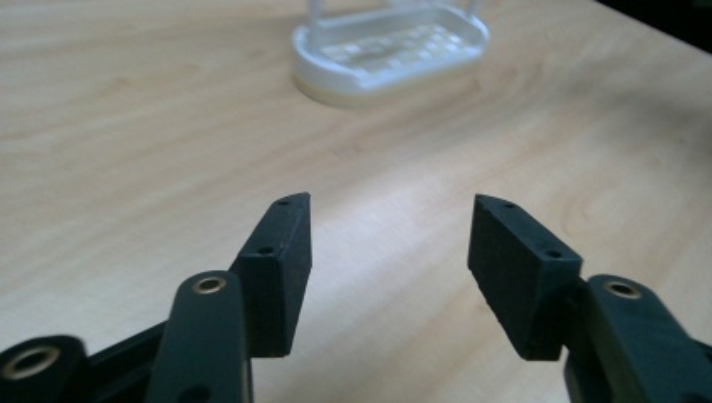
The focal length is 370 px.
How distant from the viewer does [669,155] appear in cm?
26.0

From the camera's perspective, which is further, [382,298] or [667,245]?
[667,245]

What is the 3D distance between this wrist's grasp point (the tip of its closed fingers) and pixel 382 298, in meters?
0.052

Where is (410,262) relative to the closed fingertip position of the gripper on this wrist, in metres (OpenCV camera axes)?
(0.015, 0.020, 0.054)

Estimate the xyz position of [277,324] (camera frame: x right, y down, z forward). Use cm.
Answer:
(-1.6, 2.6, 7.6)

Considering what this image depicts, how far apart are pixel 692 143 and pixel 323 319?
31.5 cm

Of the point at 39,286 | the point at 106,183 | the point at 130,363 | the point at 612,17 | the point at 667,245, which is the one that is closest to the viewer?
the point at 130,363

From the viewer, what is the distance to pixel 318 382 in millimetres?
130

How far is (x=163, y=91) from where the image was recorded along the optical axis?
21.7cm

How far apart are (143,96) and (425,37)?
0.683 feet

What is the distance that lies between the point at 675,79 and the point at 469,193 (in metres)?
0.306

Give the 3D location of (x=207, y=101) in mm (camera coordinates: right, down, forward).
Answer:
(-89, -60, 216)

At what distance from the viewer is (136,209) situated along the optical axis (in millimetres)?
162

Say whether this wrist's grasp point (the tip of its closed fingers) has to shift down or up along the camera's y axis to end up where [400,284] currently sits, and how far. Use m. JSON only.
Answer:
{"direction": "down", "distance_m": 0.029}

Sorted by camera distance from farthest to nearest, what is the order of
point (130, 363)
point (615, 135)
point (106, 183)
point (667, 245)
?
point (615, 135) > point (667, 245) > point (106, 183) > point (130, 363)

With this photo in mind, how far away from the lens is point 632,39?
0.399 metres

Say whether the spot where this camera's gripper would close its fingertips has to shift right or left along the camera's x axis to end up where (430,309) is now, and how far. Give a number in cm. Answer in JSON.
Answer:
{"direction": "right", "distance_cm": 2.2}

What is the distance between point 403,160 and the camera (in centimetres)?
21.0

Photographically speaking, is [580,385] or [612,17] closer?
[580,385]

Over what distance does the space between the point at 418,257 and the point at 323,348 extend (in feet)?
0.198

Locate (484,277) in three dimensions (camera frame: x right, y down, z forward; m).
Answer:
(0.033, 0.020, 0.094)

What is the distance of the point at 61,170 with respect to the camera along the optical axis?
0.169 m

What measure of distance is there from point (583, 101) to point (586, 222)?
138mm

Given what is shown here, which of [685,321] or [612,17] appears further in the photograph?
[612,17]

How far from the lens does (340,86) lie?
22.3 cm

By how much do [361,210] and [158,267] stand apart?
0.093 meters

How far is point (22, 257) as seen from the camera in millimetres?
140
